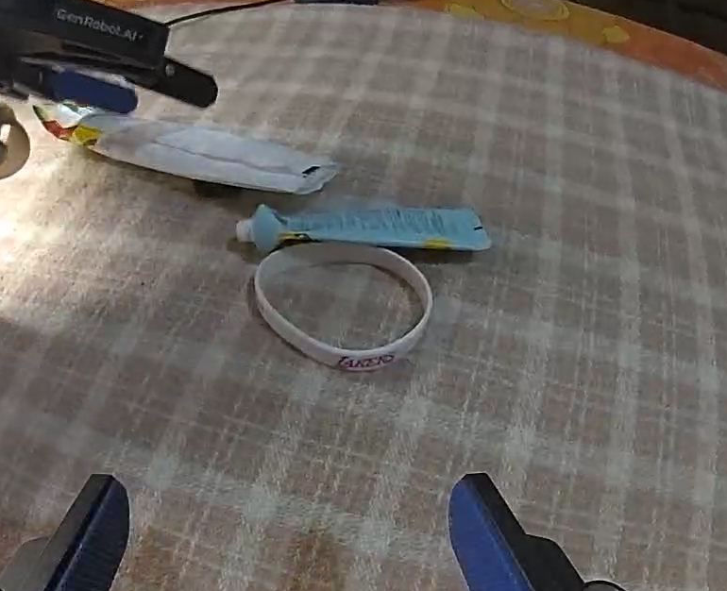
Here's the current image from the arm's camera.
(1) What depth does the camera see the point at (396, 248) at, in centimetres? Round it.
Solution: Somewhere near 26 centimetres.
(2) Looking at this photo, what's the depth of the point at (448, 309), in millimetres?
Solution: It's roughly 243 millimetres from the lens.
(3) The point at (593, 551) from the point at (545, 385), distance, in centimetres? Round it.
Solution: I get 7 centimetres.
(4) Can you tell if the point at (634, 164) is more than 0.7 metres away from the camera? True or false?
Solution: false
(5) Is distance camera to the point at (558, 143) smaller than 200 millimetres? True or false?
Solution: false
